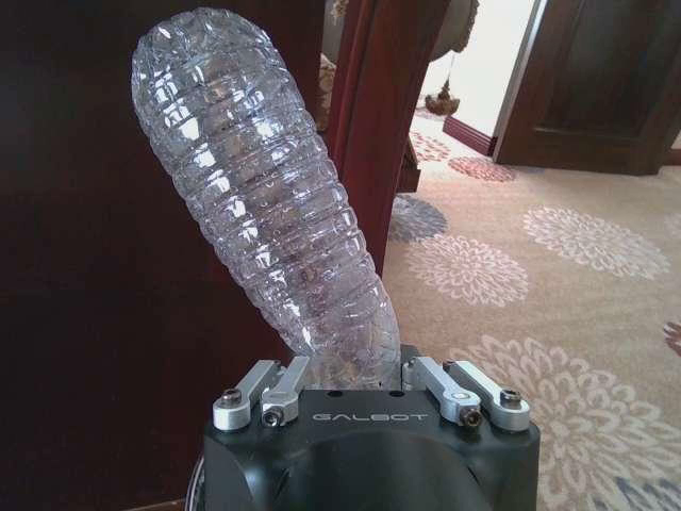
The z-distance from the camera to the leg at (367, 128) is 364 millimeters.
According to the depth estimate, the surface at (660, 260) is 1261 millimeters from the camera.
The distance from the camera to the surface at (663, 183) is 1955 millimeters.
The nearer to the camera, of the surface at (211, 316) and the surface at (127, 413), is the surface at (127, 413).
